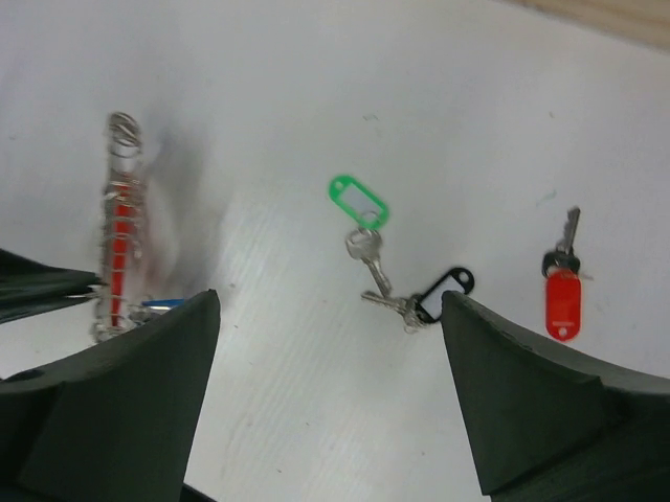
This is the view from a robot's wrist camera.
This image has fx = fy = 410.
the point at (336, 287) distance from viewpoint (m):
0.295
distance from the point at (241, 42) to the point at (336, 287) (m):
0.195
range to the point at (655, 271) (m):
0.276
more remote of the point at (331, 159) and the point at (472, 355):
point at (331, 159)
the point at (95, 337) camera range (m):
0.219
the point at (112, 451) depth from viewpoint (m):
0.076
